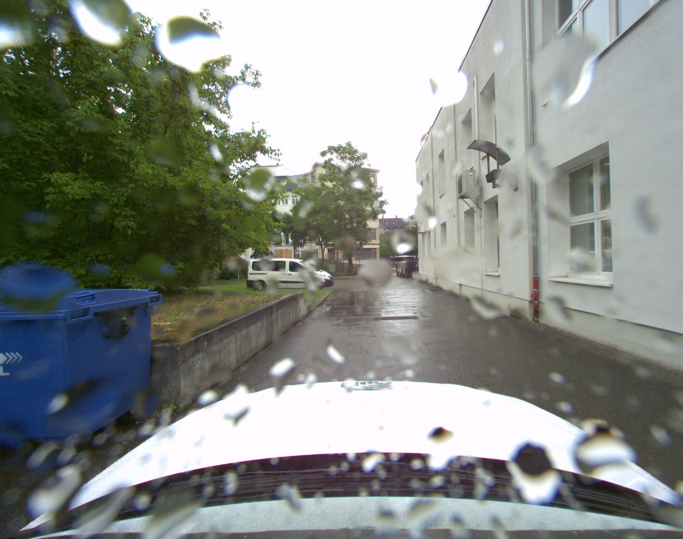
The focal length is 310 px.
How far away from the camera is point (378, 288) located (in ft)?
58.0

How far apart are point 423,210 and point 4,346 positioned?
2108 centimetres

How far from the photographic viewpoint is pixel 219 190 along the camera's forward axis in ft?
26.8

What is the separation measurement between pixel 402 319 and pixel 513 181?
4.51m

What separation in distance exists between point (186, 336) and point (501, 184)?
8.29 m

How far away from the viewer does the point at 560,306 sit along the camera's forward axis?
615cm

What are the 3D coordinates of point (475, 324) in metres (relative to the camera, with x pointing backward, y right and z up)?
(-7.28, 3.22, -1.29)

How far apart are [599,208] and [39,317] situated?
772cm

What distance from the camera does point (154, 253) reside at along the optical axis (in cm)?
902

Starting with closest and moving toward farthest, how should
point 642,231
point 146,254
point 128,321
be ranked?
point 128,321 → point 642,231 → point 146,254

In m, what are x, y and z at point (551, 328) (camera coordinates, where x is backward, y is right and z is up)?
(-6.32, 4.44, -1.23)

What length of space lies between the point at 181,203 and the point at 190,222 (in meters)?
1.19

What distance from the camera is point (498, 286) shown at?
8761mm

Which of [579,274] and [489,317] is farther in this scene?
[489,317]

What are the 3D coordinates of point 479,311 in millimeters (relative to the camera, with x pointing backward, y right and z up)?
(-8885, 4050, -1219)

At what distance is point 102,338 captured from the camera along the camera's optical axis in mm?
2635

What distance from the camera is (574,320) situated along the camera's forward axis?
5698 mm

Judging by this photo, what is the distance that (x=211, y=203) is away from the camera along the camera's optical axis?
7471 millimetres

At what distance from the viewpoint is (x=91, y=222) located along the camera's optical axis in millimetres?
6317

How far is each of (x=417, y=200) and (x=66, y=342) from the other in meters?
22.4

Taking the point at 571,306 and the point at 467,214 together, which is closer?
the point at 571,306

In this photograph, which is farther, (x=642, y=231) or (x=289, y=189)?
(x=289, y=189)

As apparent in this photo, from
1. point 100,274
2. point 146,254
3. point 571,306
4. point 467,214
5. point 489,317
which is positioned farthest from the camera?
point 467,214
